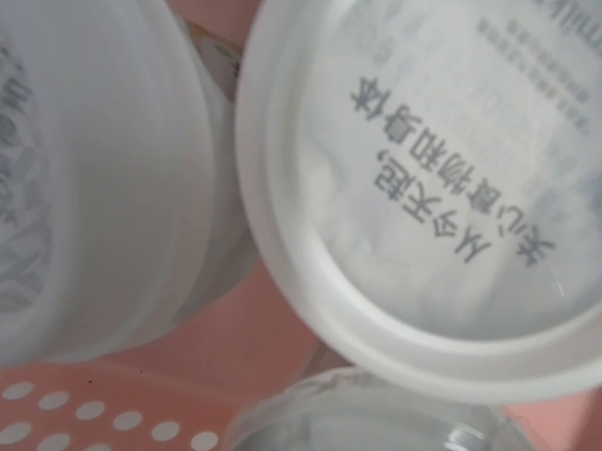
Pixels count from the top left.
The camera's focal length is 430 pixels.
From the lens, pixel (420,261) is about 6.3 cm away.
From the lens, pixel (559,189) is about 5.5 cm away.
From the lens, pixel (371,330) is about 6.6 cm away.
